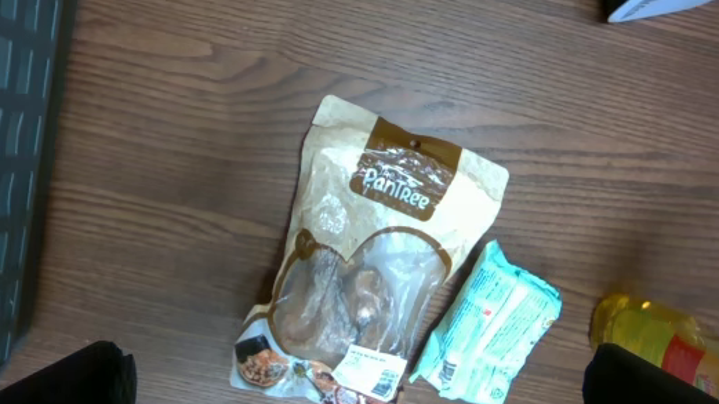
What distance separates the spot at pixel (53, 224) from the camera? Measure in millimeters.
328
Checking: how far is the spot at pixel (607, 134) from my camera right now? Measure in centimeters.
36.9
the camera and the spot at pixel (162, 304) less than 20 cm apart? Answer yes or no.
No.
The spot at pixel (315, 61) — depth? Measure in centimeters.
34.0
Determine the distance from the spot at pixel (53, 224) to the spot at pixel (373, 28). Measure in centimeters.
28.4
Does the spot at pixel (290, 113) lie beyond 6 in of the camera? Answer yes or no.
Yes.
